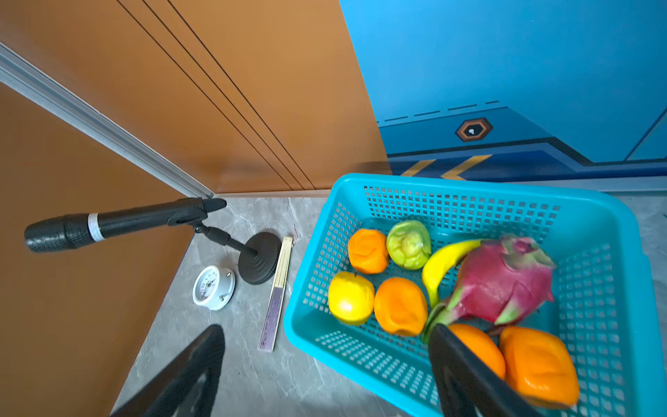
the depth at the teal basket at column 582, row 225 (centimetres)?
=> ~26.9 centimetres.
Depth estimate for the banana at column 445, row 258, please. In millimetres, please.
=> ~350 millimetres.
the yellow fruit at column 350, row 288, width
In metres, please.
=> ~0.070 metres.
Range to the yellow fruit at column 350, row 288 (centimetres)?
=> ~34.9 centimetres.
